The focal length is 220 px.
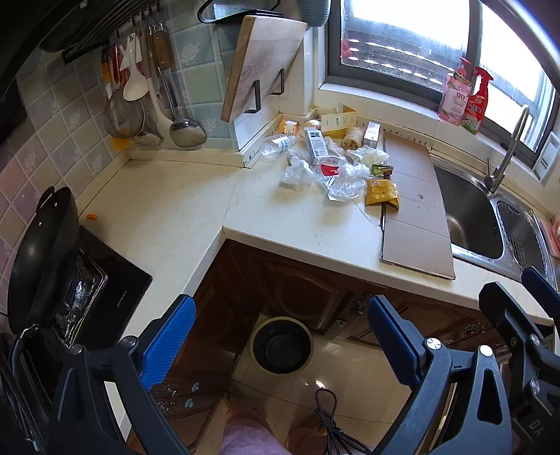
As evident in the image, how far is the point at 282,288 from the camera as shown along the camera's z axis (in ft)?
1.927

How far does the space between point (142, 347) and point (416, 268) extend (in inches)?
15.40

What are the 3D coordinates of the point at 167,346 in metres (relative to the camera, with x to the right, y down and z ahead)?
(-0.049, 0.048, 0.076)

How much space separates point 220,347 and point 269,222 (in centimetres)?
48.0

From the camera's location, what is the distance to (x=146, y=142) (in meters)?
0.502

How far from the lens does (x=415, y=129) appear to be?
56.8 cm

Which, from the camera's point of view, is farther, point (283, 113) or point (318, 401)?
point (318, 401)

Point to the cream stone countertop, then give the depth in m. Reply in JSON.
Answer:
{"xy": [308, 224], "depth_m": 0.401}

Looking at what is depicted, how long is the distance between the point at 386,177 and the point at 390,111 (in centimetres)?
31.8

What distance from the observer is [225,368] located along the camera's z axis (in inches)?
28.45

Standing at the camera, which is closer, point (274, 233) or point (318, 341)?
point (274, 233)

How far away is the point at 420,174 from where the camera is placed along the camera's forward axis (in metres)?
0.475

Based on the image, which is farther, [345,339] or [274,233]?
[345,339]

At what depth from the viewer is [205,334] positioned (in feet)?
1.667

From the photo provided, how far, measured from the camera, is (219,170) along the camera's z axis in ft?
1.714

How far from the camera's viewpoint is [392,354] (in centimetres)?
7.6

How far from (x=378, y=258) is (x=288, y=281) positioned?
24.5 centimetres

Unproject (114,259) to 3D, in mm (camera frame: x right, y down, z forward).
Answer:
(-366, 50, 374)
